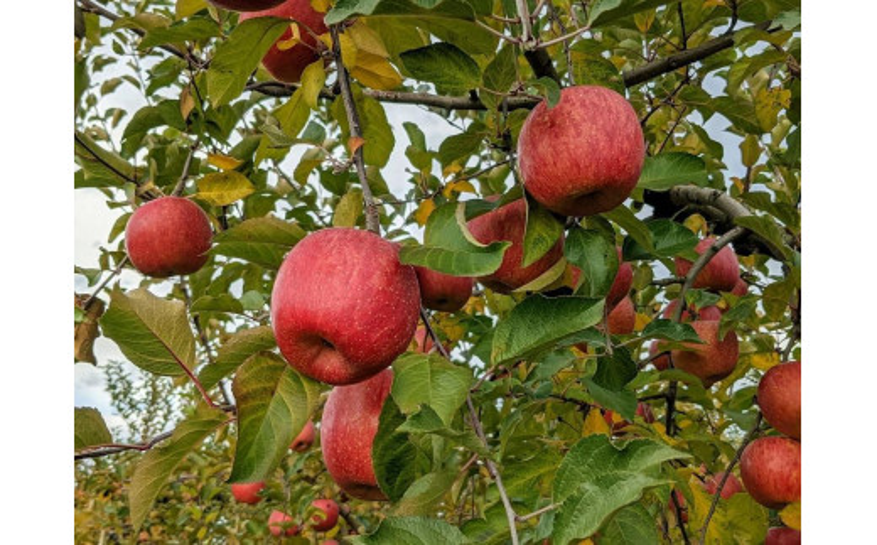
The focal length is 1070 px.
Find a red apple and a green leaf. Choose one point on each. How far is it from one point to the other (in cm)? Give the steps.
Red apple: at (344, 306), depth: about 56.9 cm
Green leaf: at (269, 414), depth: about 58.5 cm
Difference in the image plane: about 7.4 cm
Depth difference = 58.5 - 56.9 = 1.6 cm
Straight-line distance = sqrt(difference in the image plane^2 + depth difference^2) = sqrt(7.4^2 + 1.6^2) = 7.6 cm
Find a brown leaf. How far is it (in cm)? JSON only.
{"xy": [86, 329], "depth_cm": 90.7}
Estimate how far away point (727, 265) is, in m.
1.11
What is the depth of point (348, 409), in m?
0.69
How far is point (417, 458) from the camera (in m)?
0.62
